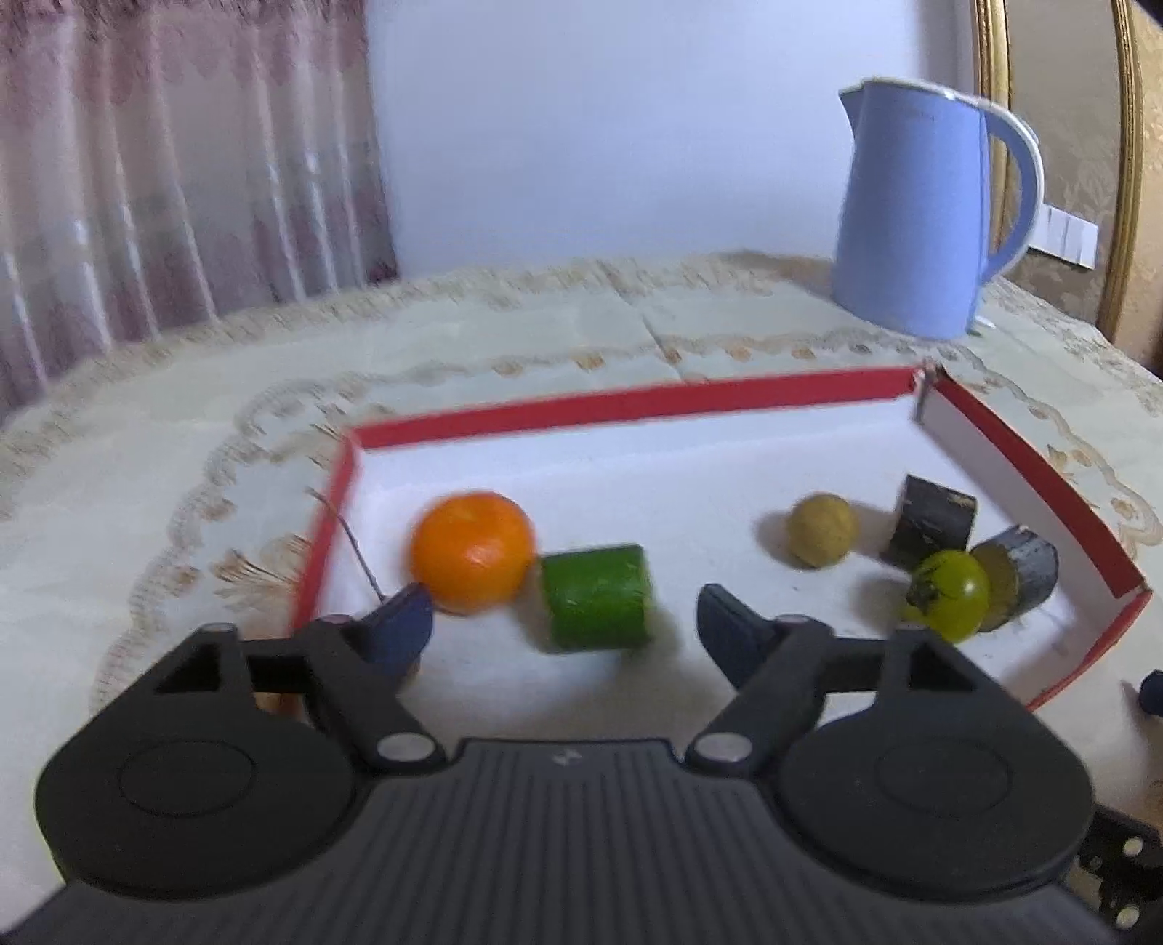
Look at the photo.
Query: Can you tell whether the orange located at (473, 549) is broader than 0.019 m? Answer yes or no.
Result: yes
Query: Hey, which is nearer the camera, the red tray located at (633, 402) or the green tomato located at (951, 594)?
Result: the green tomato
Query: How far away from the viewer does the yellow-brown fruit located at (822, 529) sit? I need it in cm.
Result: 18.3 cm
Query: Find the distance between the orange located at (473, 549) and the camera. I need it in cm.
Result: 17.0 cm
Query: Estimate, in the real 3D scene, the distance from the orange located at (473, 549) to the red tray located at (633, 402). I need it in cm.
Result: 11.3 cm
